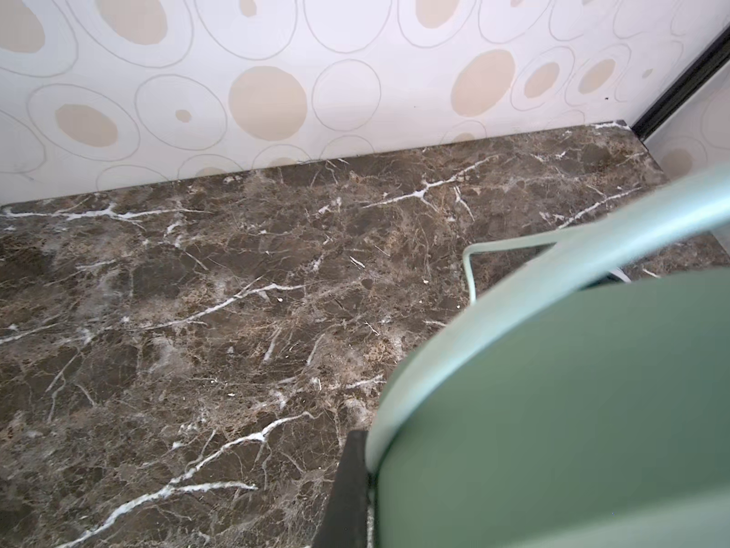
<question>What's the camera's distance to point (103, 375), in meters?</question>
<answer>Close to 0.371 meters.</answer>
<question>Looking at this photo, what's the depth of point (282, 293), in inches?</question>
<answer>Approximately 16.7 inches.</answer>
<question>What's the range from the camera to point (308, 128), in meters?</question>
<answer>The depth is 0.479 meters.</answer>
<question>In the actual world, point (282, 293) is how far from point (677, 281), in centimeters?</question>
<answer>Approximately 40.4 centimeters.</answer>
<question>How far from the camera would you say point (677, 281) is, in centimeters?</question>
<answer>Point (677, 281) sits about 6.4 centimeters away.</answer>
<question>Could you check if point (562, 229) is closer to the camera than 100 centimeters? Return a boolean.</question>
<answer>True</answer>
